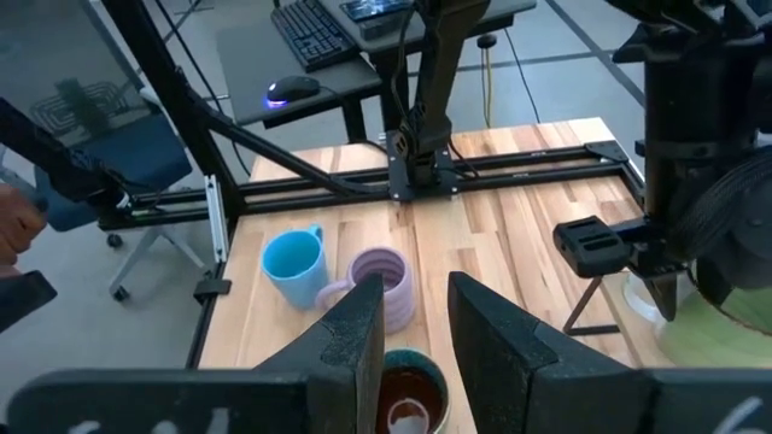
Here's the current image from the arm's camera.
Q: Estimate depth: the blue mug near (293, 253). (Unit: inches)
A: Approximately 23.7 inches
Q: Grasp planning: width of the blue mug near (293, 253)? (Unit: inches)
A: Approximately 3.4 inches
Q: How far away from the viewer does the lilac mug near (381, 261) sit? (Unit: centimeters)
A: Approximately 54.2 centimeters
